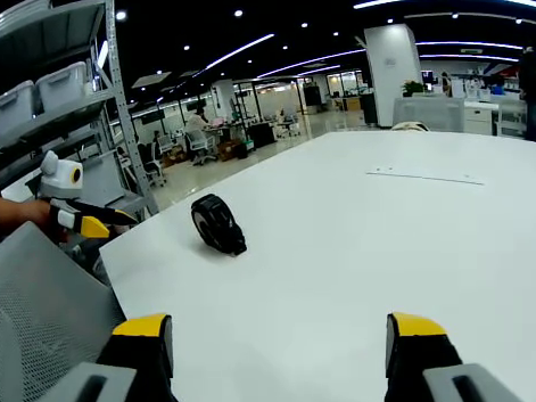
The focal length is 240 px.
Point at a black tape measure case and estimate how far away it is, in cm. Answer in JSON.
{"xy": [214, 221], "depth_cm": 35.4}
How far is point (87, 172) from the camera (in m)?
0.90
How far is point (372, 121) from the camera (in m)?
5.08
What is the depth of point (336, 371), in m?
0.16
